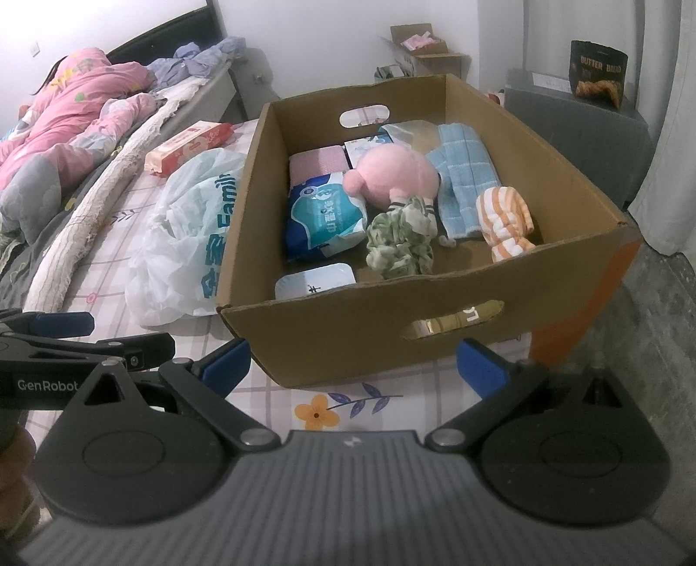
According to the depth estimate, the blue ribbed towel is 35.2cm from the camera.
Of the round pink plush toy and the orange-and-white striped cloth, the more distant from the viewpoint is the round pink plush toy.
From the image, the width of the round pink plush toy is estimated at 9.5cm.
